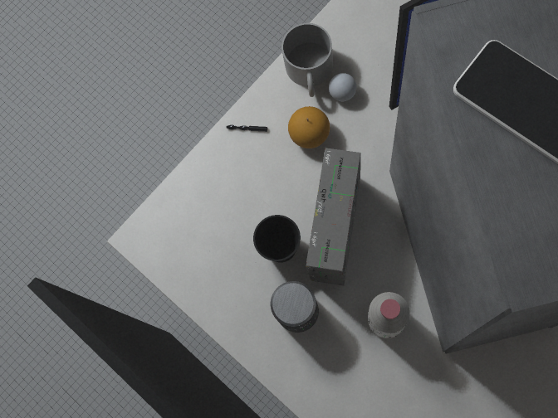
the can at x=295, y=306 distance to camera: 129cm
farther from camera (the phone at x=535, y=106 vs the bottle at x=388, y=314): the bottle
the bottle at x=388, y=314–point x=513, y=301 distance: 46cm
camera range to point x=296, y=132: 141cm
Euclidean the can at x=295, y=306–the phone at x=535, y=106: 59cm
